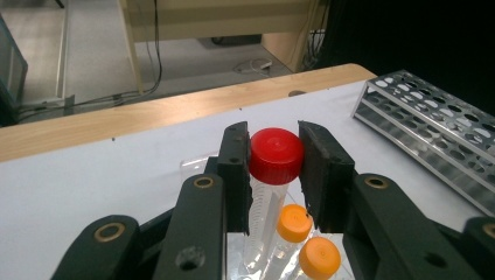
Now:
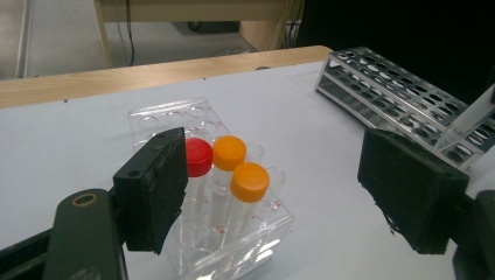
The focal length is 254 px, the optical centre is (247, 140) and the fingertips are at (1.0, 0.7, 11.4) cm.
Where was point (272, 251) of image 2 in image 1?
out of view
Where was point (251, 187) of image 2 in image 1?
[322, 266]
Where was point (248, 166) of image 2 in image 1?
[316, 241]
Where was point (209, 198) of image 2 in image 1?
[270, 259]
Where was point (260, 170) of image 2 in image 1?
[331, 247]
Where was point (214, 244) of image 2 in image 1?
out of view
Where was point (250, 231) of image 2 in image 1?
out of view
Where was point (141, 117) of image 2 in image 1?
[191, 166]
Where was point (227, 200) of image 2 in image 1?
[287, 264]
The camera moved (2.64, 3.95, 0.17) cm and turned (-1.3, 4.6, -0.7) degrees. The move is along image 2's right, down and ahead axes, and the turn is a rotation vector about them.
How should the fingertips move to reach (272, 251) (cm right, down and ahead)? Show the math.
In image 1: out of view, so can't triangulate
Estimated depth ≈ 21.3 cm
Right of the camera = (x - centre x) × depth / focal length = (272 - 247) × 21.3 / 254 = 2.1 cm
Down from the camera = (y - centre y) × depth / focal length = (251 - 140) × 21.3 / 254 = 9.3 cm
Offset = (right, down, depth) - fingertips = (2.1, 9.3, 21.3) - (1.0, 0.7, 11.4) = (1.1, 8.6, 9.9) cm
Would closing now pinch that exact spot? no
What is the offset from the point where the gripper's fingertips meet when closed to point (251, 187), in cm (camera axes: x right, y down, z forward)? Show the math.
In image 1: (322, 266)
Lens distortion: small
With the camera's turn undone = (322, 266) rotated by (1.3, -4.6, 0.7) degrees = (298, 257)
Parallax in y = 257 - 187 = 70 px
Pixels from centre = 257 - 140 = 117 px
Depth = (focal length × move down - pixels from centre × move ahead) / parallax = (254 × 3.95 - 117 × 0.17) / 70 = (1003.3 - 19.89) / 70 = 983.41 / 70 = 14.0 cm
Right of the camera = (x - centre x) × depth / focal length = (251 - 247) × 14.0 / 254 = 0.2 cm
Down from the camera = (y - centre y) × depth / focal length = (187 - 140) × 14.0 / 254 = 2.6 cm
Offset = (right, down, depth) - fingertips = (0.2, 2.6, 14.0) - (1.0, 0.7, 11.4) = (-0.8, 1.9, 2.6) cm
Would closing now pinch that exact spot? no
